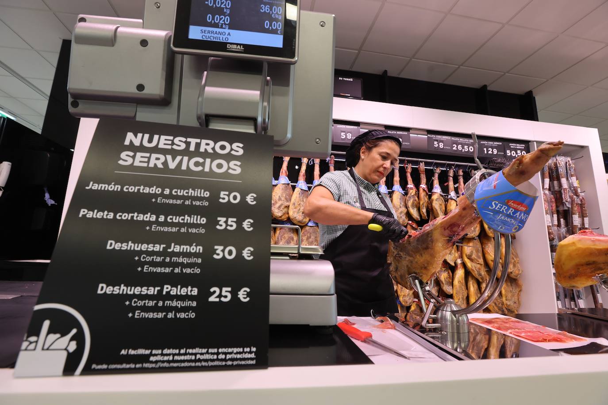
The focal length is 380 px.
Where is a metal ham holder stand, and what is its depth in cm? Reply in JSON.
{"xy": [448, 307], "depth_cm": 92.4}
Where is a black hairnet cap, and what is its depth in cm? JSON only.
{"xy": [362, 141], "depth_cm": 207.0}
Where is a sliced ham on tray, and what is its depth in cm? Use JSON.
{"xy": [528, 330], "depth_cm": 94.0}
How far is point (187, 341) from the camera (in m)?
0.501
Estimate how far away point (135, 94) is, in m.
0.753
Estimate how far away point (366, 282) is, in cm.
188.4
